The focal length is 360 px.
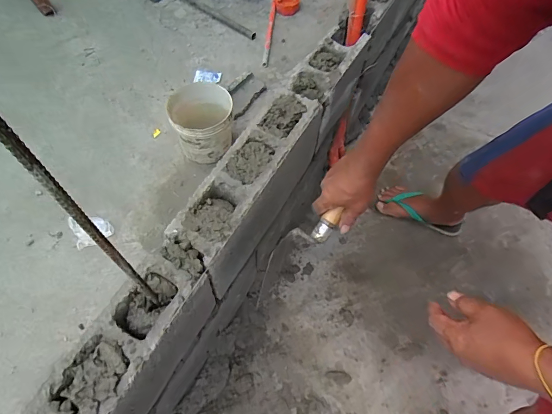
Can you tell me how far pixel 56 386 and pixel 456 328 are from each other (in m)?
0.50

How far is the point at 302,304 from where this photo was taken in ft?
3.20

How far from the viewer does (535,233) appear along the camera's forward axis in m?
1.11

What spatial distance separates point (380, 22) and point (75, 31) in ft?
4.50

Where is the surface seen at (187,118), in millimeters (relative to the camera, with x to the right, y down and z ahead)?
(-277, -275, 1069)

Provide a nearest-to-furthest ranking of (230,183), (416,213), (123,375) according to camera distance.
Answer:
(123,375) < (230,183) < (416,213)

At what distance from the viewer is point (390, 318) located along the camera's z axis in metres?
0.98

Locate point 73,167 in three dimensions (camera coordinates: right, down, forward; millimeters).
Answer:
(-694, -135, 1153)

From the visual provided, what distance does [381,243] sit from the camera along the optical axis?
1.07 meters

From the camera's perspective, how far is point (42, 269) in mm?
984

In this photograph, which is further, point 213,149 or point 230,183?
point 213,149

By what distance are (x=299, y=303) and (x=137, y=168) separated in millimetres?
674

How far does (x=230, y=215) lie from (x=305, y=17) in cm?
130.2

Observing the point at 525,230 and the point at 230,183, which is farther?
the point at 525,230

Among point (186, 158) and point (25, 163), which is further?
point (186, 158)

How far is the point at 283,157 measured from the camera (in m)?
0.62

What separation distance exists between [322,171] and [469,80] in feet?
2.15

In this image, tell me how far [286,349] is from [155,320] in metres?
0.50

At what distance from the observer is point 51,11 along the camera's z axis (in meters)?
1.54

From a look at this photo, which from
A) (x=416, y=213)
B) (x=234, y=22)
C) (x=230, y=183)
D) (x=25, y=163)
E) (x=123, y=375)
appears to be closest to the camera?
(x=25, y=163)

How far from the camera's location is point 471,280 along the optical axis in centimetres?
104.3

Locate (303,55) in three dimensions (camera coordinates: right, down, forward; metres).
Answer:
(0.110, -0.623, 1.450)

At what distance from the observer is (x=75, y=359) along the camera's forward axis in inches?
17.74
